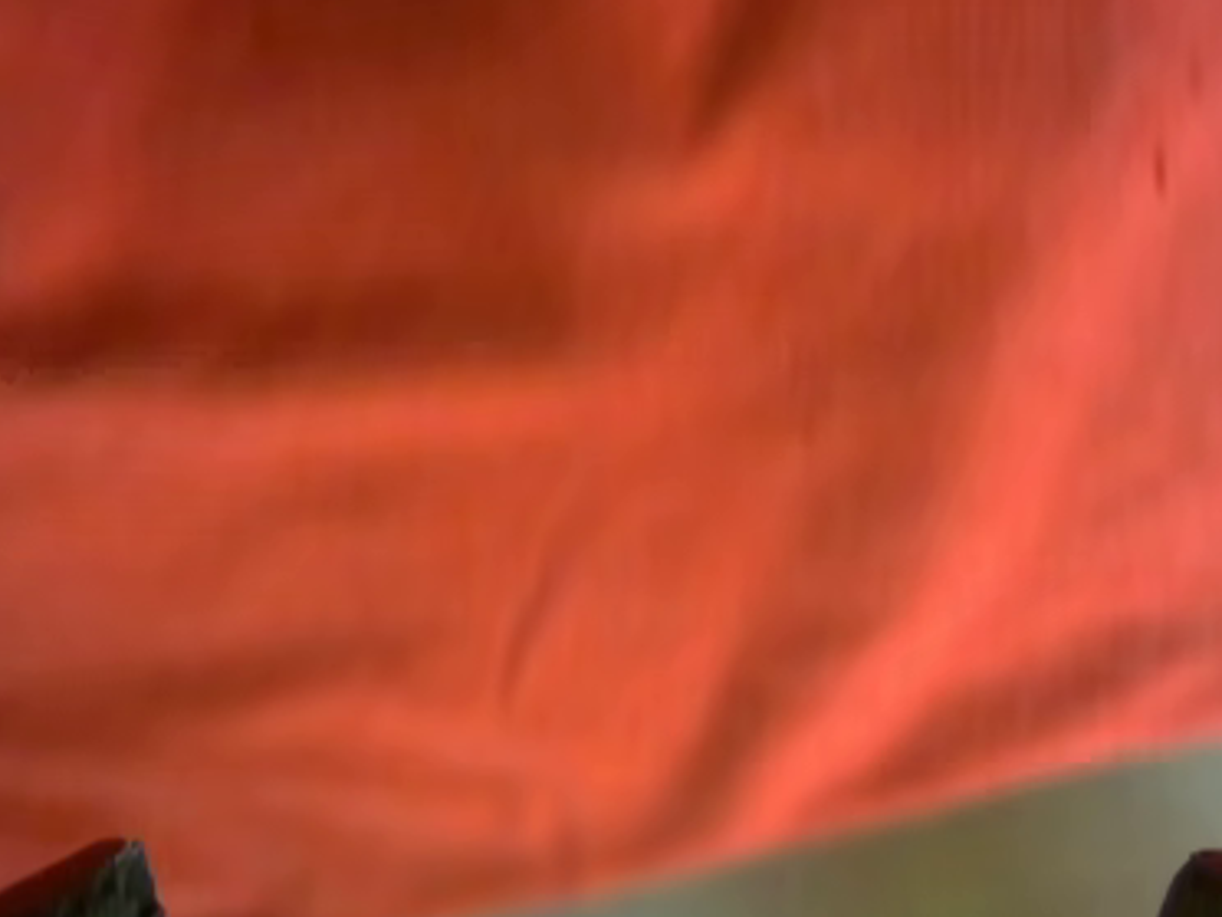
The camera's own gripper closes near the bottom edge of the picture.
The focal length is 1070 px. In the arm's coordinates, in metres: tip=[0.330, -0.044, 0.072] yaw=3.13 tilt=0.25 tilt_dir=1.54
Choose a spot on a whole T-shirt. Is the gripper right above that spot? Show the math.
Whole T-shirt: at (491, 415)
Spot straight below the gripper: (666, 405)
Offset right in the image: about -0.026 m
Offset up in the image: about -0.002 m
Image right, in the arm's axes = (cos(yaw), sin(yaw)) = (cos(3.13), sin(3.13)) = (-1.000, 0.012)
Image up, in the arm's axes = (-sin(yaw), cos(yaw)) = (-0.012, -1.000)
Move = offset right * image right + offset up * image up = -0.026 * (-1.000, 0.012) + (-0.002) * (-0.012, -1.000) = (0.026, 0.002) m
Target = tip + move = (0.330, -0.044) + (0.026, 0.002) = (0.356, -0.042) m
Length of the move = sqrt(0.026^2 + 0.002^2) = 0.026 m
Lined up (within 0.02 m)? 0.026 >= 0.02, so no
